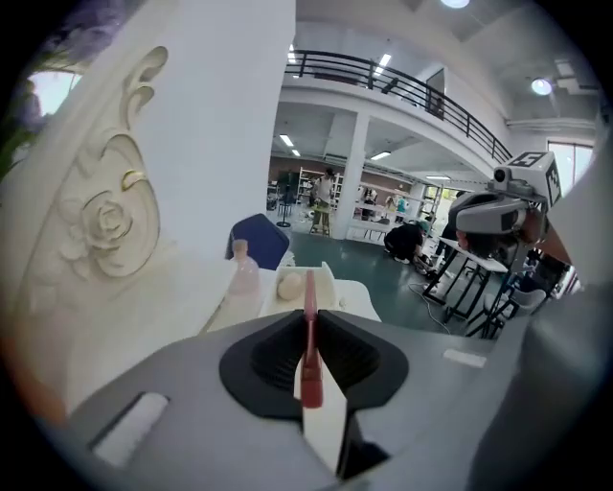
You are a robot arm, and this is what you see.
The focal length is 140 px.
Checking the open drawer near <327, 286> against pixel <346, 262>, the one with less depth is the open drawer near <327, 286>.
